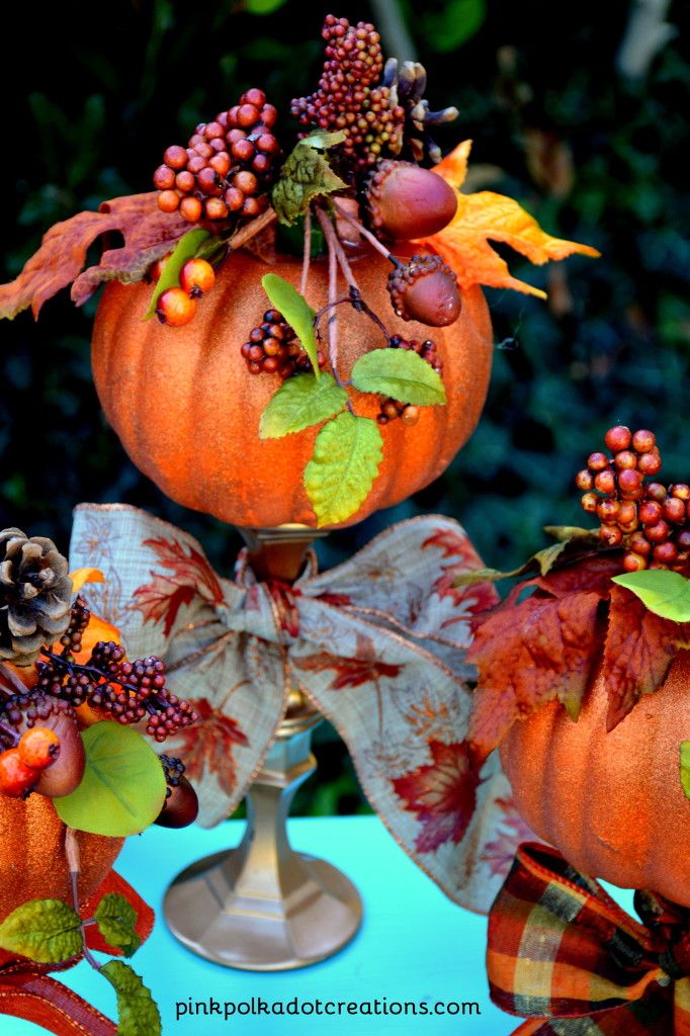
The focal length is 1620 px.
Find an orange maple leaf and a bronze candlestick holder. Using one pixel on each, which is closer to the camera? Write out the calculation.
Orange maple leaf: pixel (491, 227), depth ~ 56.0 cm
Bronze candlestick holder: pixel (265, 864), depth ~ 62.7 cm
Comparison: 56.0 < 62.7
Closer to the camera: orange maple leaf
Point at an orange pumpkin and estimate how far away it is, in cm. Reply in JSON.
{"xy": [226, 404], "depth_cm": 52.2}
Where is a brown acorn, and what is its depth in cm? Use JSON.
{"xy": [408, 201], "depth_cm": 50.3}
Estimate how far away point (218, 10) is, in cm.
80.7
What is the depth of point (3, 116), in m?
0.806
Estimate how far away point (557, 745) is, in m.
0.494
